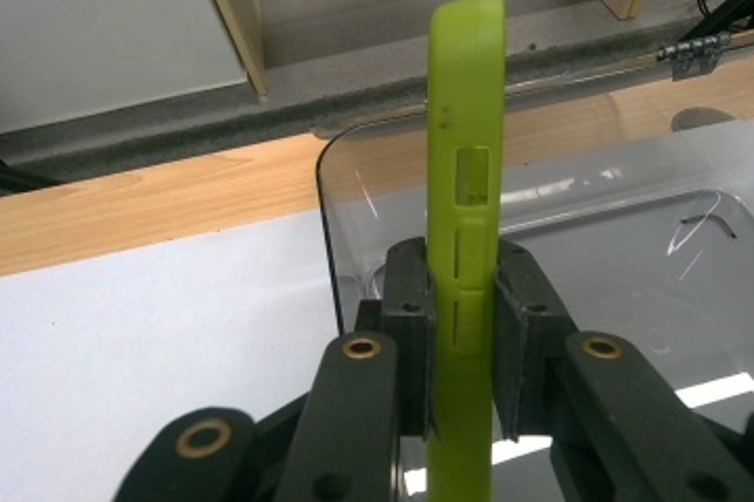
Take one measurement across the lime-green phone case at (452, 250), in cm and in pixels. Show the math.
True span ≈ 1.4 cm
Edges: (428, 250), (497, 251)
Apparent span = √((497 - 428)² + (251 - 250)²) = 69 px
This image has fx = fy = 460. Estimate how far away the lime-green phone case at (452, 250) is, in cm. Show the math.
Depth = focal length × true span / apparent span = 460 × 1.4 / 69 = 9.3 cm
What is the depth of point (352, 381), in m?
0.065
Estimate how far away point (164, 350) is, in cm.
24.3
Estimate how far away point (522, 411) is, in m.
0.082
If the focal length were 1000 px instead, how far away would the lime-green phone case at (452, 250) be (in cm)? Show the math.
Depth = focal length × true span / apparent span = 1000 × 1.4 / 69 = 20.3 cm
